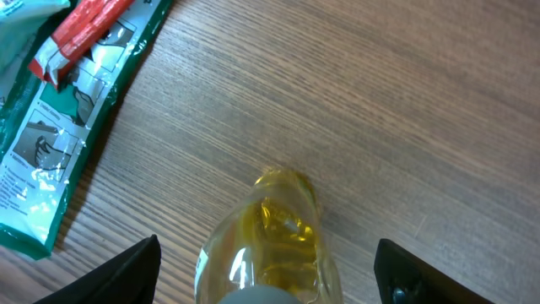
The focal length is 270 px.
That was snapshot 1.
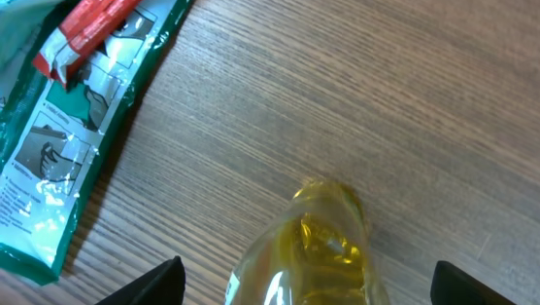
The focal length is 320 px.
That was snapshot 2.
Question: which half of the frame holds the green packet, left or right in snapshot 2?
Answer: left

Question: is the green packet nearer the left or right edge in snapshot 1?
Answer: left

